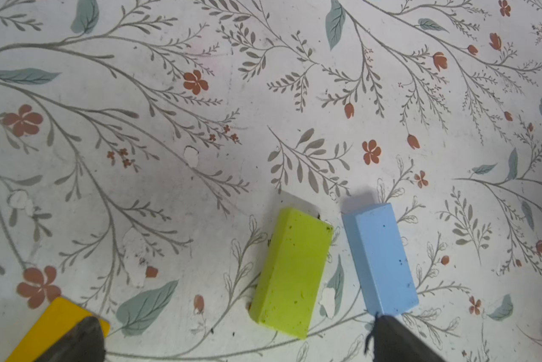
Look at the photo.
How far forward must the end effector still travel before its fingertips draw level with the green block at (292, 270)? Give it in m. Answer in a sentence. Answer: The approach-axis offset between the TCP and the green block at (292, 270) is 0.056m.
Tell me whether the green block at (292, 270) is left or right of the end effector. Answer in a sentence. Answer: Compared with the jaws, the green block at (292, 270) is off to the right.
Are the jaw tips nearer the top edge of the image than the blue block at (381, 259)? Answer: No.
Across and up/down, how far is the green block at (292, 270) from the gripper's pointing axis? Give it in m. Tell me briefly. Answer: Go 0.029m to the right and 0.030m down.
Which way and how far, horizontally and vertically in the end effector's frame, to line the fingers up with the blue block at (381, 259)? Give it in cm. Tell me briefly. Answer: Move 8.7cm to the right and 3.7cm down.
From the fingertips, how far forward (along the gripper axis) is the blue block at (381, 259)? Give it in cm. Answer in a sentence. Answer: The remaining forward travel before the fingers are even with the blue block at (381, 259) is 7.1cm.
